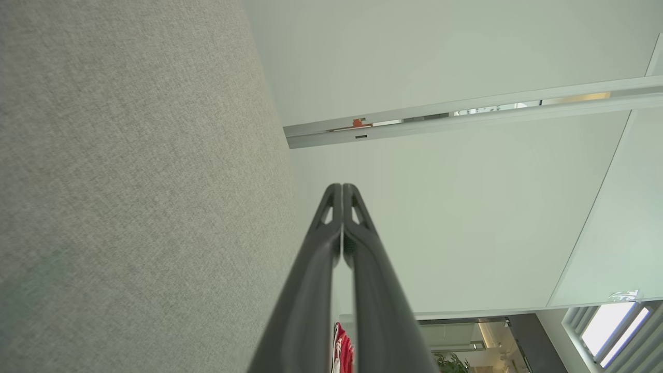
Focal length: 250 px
- Identify whichever of the spot at (140, 355) and the spot at (54, 157) lies farther from the camera.
- the spot at (140, 355)
- Which has the larger depth value, the spot at (543, 74) or the spot at (563, 236)?
- the spot at (563, 236)
- What's the distance to the spot at (420, 244) from the camera position?
- about 95.9 centimeters
- What's the as-the-crow-flies distance from the spot at (111, 48) to the spot at (420, 244)?
- about 99.6 centimeters
- Along the viewing direction, how far away is the spot at (111, 48)?
- about 14.9 centimeters
